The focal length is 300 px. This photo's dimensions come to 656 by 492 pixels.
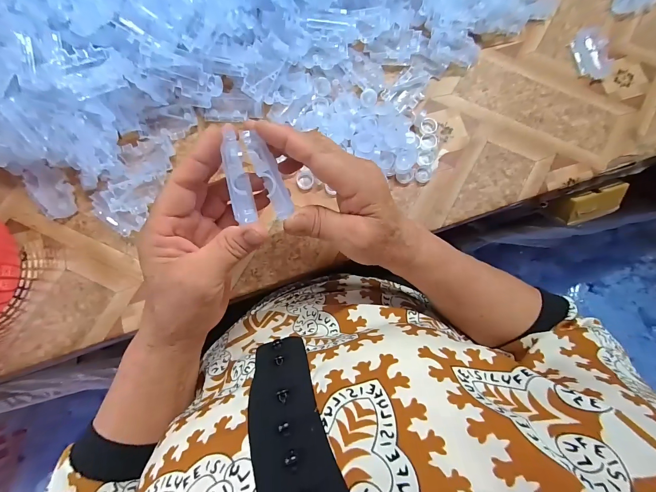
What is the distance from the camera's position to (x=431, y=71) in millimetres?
388

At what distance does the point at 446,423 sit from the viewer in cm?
16.5

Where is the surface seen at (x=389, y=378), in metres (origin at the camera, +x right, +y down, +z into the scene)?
(0.039, 0.084, 0.188)

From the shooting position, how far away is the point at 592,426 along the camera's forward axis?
161mm

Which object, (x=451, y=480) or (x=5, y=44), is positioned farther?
(x=5, y=44)

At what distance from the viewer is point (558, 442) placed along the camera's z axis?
15.8cm

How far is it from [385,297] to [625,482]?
0.216 meters

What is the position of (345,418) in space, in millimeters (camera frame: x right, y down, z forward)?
(10, 98, 170)

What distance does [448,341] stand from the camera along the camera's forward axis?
0.220m

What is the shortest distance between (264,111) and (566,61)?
408mm

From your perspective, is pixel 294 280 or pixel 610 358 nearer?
pixel 610 358

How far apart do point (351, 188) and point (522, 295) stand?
0.213 m

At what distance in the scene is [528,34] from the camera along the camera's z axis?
0.407 meters

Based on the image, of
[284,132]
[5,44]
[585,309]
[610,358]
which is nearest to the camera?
[284,132]

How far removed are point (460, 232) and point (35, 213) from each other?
27.52 inches

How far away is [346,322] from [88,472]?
225mm

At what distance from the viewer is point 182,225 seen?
214 mm

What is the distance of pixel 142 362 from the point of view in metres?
0.220

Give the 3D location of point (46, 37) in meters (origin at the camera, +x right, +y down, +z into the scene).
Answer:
(-0.284, -0.211, 0.301)

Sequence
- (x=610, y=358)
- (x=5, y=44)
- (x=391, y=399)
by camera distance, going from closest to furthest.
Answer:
(x=391, y=399) → (x=610, y=358) → (x=5, y=44)

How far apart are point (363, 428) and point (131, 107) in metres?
0.401

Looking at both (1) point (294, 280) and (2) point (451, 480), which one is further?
(1) point (294, 280)

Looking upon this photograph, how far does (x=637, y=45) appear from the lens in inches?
16.16
